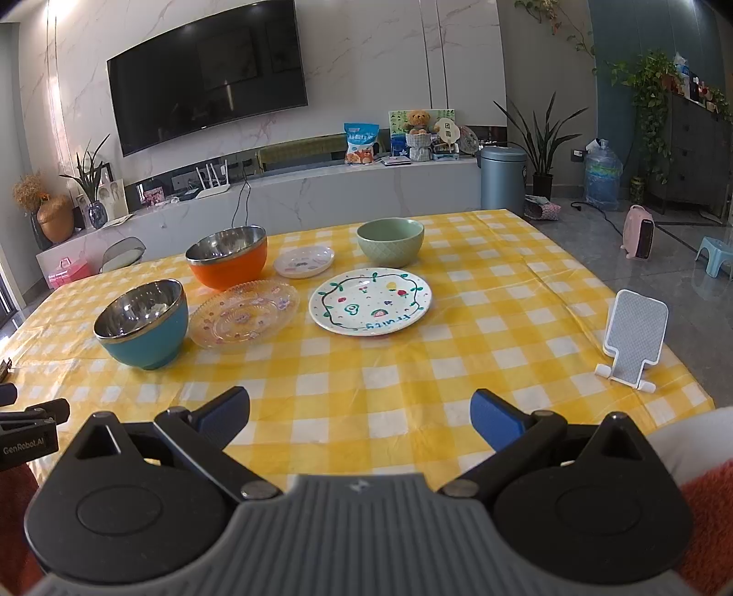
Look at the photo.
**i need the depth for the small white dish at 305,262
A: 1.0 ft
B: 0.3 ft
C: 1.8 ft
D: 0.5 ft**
C: 1.8 ft

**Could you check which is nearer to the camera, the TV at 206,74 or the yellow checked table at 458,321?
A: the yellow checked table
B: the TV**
A: the yellow checked table

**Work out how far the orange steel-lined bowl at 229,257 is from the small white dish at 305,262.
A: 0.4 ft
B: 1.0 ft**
A: 0.4 ft

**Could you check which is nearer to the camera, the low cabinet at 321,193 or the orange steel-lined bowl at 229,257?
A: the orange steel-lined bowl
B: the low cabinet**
A: the orange steel-lined bowl

